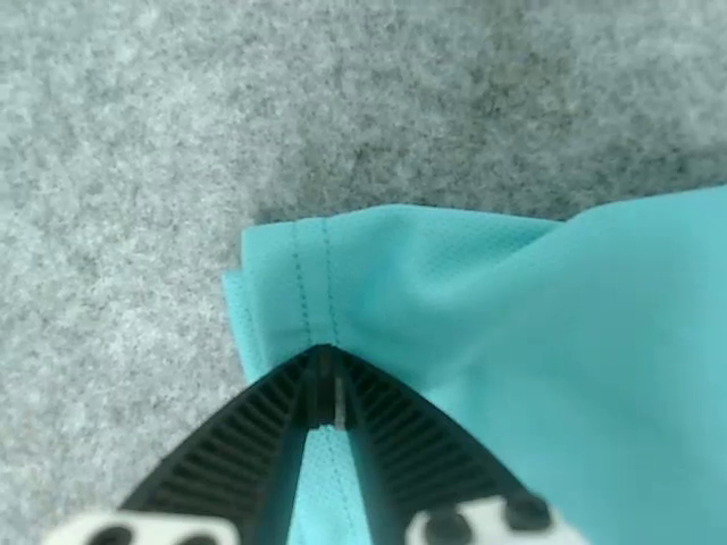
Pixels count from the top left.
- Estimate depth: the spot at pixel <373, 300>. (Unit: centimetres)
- Maybe 11.6 centimetres.
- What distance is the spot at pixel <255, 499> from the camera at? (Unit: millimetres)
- Depth: 81 millimetres.
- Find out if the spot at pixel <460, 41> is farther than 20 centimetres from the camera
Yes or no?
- No.
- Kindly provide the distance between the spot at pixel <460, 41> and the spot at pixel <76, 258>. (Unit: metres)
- Just about 0.101 metres.
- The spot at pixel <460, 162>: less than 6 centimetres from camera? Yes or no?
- No.
